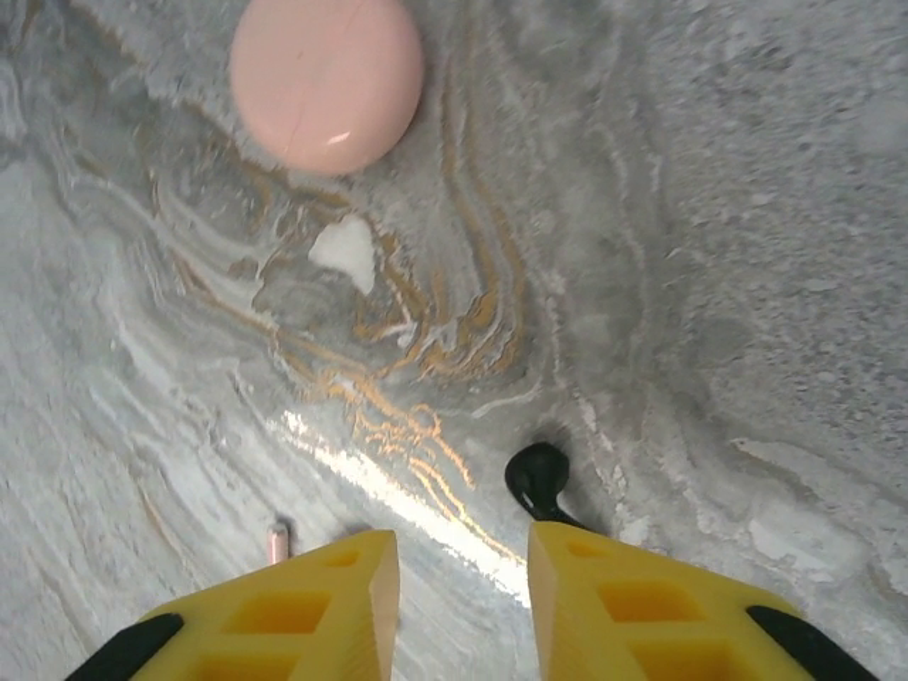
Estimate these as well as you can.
Please report the left/right offset of the salmon-pink round disc from the gripper. For the fingers to line up with the salmon-pink round disc, the hand should shift 3.1 cm to the left.
whats the distance to the small black earbud from the gripper fingers The distance separating the small black earbud from the fingertips is 4.8 cm.
Robot self-check: advance 5 cm in gripper direction; still short of the salmon-pink round disc? yes
